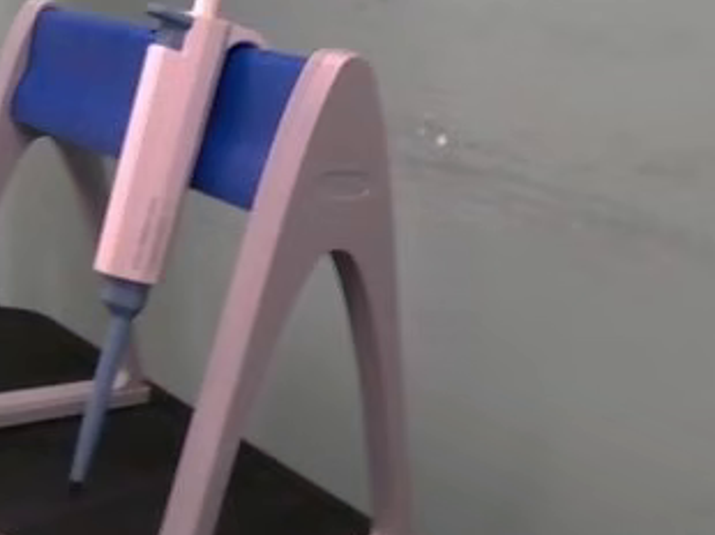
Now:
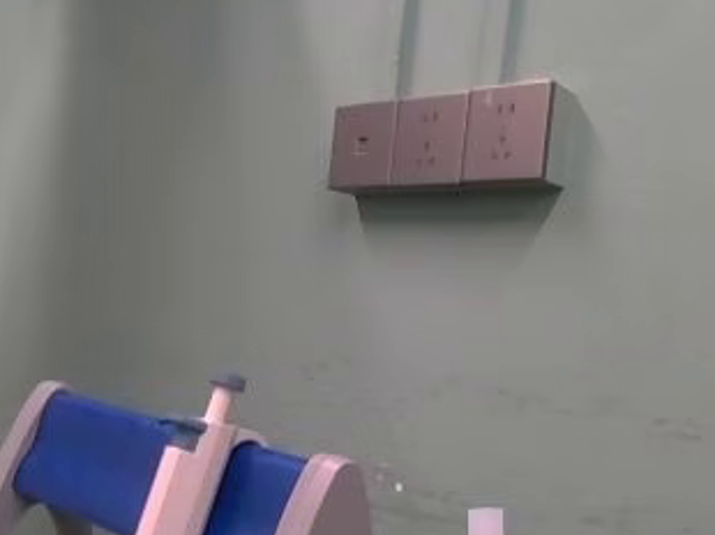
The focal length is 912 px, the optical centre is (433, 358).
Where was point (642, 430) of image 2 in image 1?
[713, 66]
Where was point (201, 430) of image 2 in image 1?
[188, 24]
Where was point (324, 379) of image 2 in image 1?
[360, 21]
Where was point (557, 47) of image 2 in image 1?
out of view
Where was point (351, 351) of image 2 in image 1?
out of view
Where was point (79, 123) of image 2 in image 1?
out of view
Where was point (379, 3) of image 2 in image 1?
out of view
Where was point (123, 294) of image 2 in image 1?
out of view
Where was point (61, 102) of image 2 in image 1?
out of view
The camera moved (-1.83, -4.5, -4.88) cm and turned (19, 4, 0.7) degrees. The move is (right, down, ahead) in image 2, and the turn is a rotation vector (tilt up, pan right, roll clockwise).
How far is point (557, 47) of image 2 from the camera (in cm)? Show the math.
Match in image 1: out of view, so can't triangulate
Estimated depth ≈ 81.1 cm
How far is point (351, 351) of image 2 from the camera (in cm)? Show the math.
Match in image 1: out of view, so can't triangulate
Estimated depth ≈ 93.9 cm
